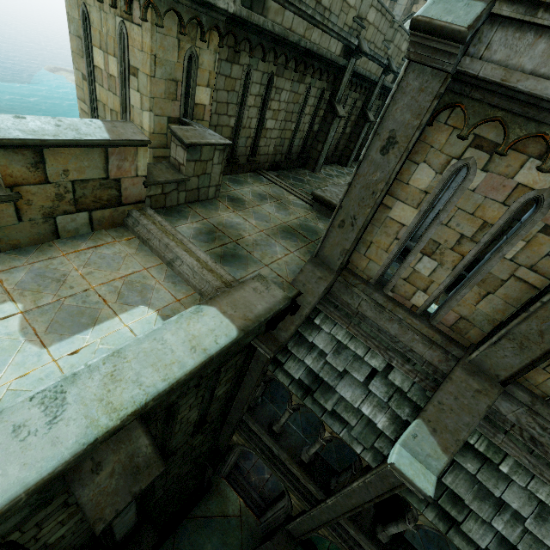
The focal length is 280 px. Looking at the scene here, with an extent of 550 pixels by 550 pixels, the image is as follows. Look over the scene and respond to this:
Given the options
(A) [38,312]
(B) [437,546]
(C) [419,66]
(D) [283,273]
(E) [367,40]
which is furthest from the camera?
(E) [367,40]

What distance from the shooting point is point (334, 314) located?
589cm

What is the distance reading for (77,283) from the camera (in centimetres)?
448

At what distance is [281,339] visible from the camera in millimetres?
5492

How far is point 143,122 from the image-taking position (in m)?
6.40

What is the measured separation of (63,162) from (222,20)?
4744 mm

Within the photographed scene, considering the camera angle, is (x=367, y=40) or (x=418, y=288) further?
(x=367, y=40)

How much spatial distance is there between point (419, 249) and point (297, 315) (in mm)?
2506

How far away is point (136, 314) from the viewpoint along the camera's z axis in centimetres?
437

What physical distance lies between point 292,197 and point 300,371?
5.85m

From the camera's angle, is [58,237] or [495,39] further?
[58,237]

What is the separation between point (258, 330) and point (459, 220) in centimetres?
369

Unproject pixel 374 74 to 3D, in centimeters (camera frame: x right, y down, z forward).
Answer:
(440, -889, 1219)

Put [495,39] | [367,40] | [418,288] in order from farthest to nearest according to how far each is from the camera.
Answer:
[367,40]
[418,288]
[495,39]

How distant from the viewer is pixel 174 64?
19.6 ft

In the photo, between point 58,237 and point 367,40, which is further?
point 367,40

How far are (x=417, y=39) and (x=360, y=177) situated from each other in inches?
70.5

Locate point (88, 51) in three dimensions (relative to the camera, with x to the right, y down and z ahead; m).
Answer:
(-4.58, -5.49, 6.77)

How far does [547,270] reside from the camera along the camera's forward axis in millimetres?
3789

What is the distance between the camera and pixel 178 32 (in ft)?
18.6

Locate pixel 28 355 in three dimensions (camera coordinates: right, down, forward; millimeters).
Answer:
(-3093, 1010, 3455)

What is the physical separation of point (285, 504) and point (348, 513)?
10.8 feet

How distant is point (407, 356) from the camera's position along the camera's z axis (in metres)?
5.37
